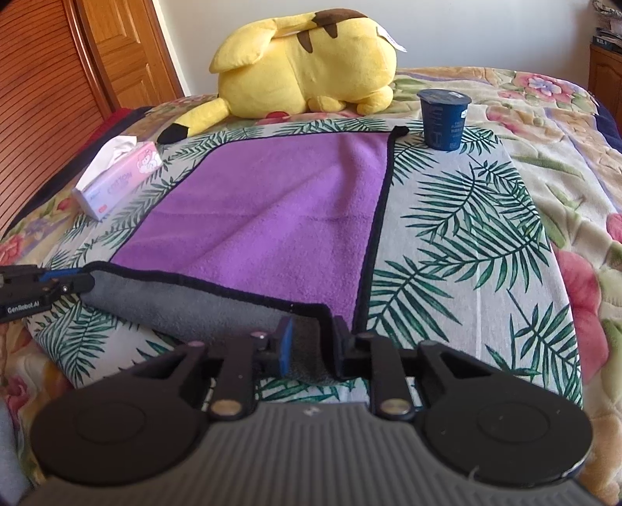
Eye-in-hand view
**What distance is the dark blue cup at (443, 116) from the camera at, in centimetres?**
27.2 centimetres, roughly.

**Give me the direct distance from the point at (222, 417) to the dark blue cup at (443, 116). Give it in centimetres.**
Approximately 33.3 centimetres.

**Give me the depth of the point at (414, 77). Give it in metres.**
Approximately 0.571 metres.

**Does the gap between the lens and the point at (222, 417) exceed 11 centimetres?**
No.

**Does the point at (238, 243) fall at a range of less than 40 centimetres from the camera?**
Yes.

